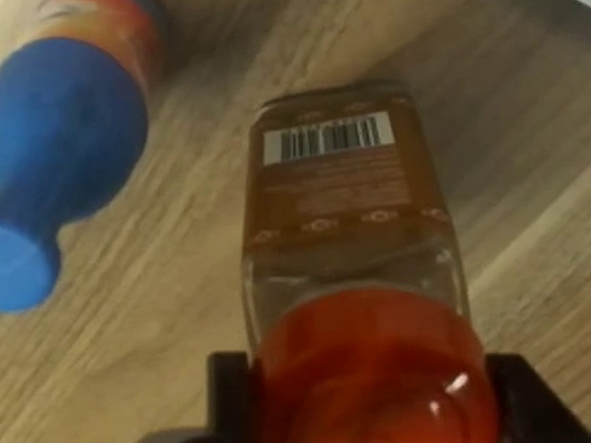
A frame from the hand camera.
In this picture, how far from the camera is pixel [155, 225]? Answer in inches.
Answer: 10.0 in
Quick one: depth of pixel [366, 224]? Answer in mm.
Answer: 176 mm
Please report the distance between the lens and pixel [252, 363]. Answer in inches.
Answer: 6.5 in
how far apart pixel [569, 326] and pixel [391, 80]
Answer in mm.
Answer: 99 mm
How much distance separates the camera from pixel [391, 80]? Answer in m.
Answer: 0.235 m
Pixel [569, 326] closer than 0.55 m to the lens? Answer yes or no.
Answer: yes
